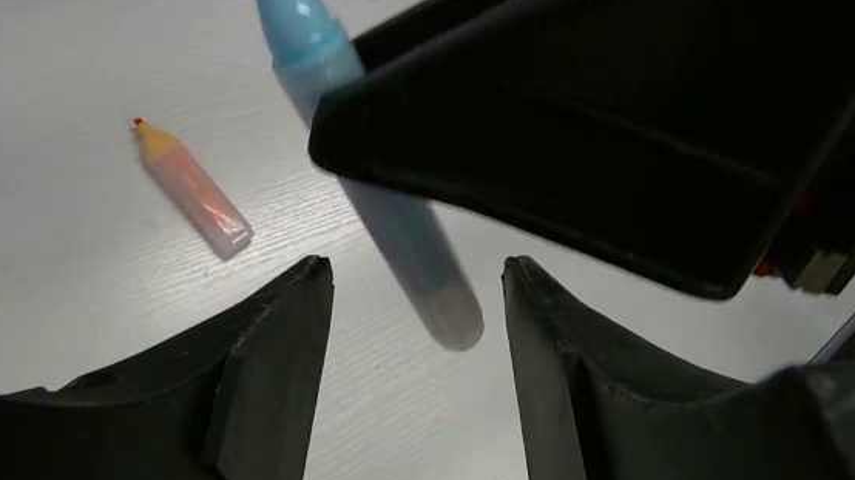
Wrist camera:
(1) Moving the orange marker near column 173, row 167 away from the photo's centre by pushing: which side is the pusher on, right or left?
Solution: Right.
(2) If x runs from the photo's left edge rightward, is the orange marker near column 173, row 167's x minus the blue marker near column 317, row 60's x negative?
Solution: Yes.
